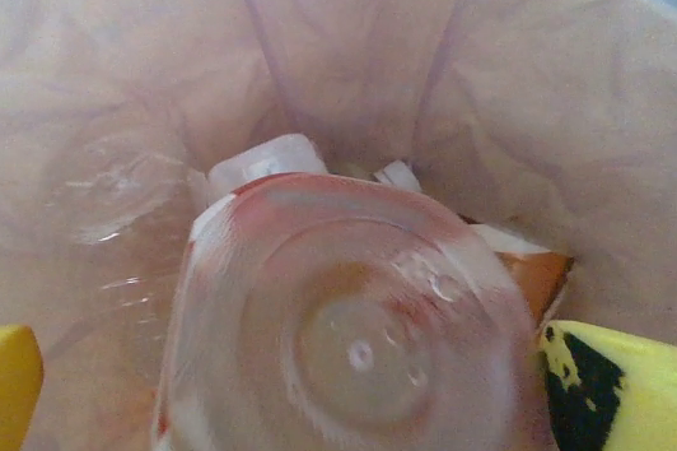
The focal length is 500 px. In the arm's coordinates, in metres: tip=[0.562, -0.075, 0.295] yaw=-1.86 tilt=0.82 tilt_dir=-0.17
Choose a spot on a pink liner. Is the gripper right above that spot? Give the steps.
Pink liner: at (323, 7)
Going straight down, the gripper lands at: (287, 349)
Error right in the image ≈ 0.008 m
Error up in the image ≈ 0.118 m
Image right, in the arm's axes = (cos(yaw), sin(yaw)) = (cos(-1.86), sin(-1.86)) = (-0.285, -0.958)
Image up, in the arm's axes = (-sin(yaw), cos(yaw)) = (0.958, -0.285)
Move = error right × image right + error up × image up = 0.008 × (-0.285, -0.958) + 0.118 × (0.958, -0.285) = (0.111, -0.041) m
Goal = tip + move = (0.562, -0.075) + (0.111, -0.041) = (0.673, -0.116) m
Distance to move = √(0.111² + (-0.041)²) = 0.118 m
Lined up (within 0.02 m)? 0.118 ≥ 0.02, so no
